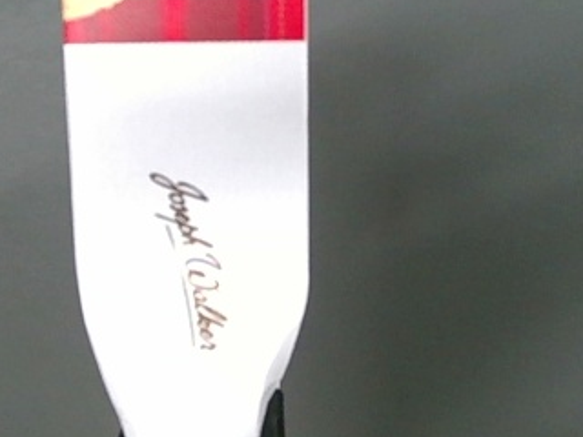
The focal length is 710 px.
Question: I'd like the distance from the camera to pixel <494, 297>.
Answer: 36.0 cm

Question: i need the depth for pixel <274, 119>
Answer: 10.9 cm

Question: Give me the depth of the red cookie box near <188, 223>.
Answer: 11.1 cm

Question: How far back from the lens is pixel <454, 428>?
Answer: 37.2 cm

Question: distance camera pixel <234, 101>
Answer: 10.8 cm

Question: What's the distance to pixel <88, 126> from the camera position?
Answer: 10.7 cm

